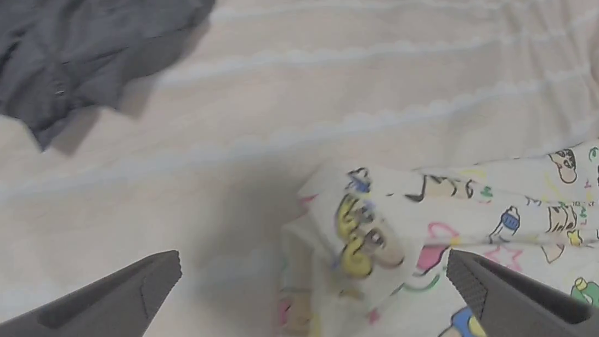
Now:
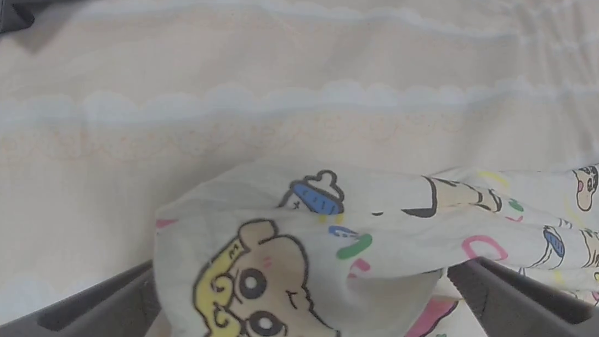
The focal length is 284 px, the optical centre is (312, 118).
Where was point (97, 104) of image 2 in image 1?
[199, 151]
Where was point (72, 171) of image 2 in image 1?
[194, 197]
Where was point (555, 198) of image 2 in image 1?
[530, 179]
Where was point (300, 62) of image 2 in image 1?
[326, 102]
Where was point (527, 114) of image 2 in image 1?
[505, 112]
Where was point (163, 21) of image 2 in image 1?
[225, 83]
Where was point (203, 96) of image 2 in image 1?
[267, 137]
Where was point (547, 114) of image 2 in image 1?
[525, 108]
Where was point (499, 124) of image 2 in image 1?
[478, 124]
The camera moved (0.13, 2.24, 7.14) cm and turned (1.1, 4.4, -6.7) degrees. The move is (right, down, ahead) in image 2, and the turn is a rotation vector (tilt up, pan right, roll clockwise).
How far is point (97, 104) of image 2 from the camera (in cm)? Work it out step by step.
In image 1: (199, 151)
Lens distortion: too large to triangulate
Depth ≈ 10.8 cm
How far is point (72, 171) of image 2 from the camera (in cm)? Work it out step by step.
In image 1: (194, 197)
Lens distortion: too large to triangulate
Depth ≈ 8.9 cm
